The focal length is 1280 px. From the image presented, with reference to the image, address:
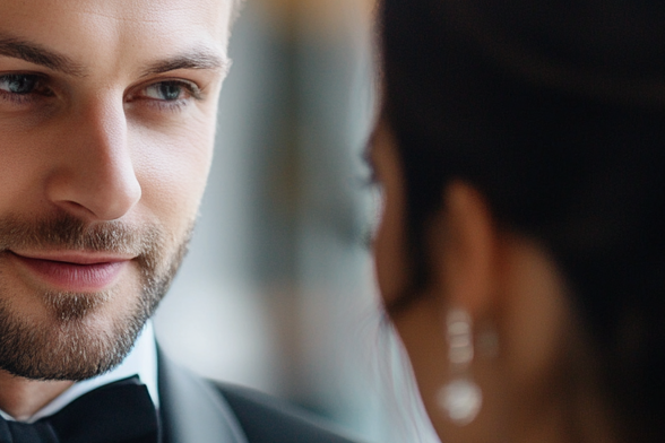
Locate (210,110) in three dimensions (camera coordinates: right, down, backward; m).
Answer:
(-0.15, -0.14, -1.61)

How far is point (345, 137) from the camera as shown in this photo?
19.5ft

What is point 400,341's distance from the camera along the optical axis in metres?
1.11

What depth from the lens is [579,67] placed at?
0.90 m

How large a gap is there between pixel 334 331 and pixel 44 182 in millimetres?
4462

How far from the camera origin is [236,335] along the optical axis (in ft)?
19.0

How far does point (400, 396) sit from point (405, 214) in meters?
0.32

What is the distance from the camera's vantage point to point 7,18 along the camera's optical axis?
1.44 m

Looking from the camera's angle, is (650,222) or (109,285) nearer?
(650,222)

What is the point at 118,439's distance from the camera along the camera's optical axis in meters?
1.44

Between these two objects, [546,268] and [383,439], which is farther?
[383,439]

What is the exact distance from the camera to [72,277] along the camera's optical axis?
4.88 feet

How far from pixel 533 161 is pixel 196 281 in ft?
15.9

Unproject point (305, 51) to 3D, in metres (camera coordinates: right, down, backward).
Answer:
(-0.12, -0.78, -5.90)

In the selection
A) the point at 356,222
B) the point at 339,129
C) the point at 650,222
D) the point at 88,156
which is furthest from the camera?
the point at 339,129

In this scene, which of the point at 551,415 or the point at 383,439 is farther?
the point at 383,439

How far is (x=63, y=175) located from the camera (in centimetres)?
147

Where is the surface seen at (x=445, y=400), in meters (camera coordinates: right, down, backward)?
(0.09, 0.15, -1.06)

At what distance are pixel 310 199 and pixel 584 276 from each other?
5.07 m

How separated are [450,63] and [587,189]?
14cm

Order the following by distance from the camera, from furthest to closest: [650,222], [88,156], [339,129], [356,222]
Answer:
[339,129] > [356,222] > [88,156] > [650,222]

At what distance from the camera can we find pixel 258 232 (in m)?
5.90

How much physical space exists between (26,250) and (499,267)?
698mm
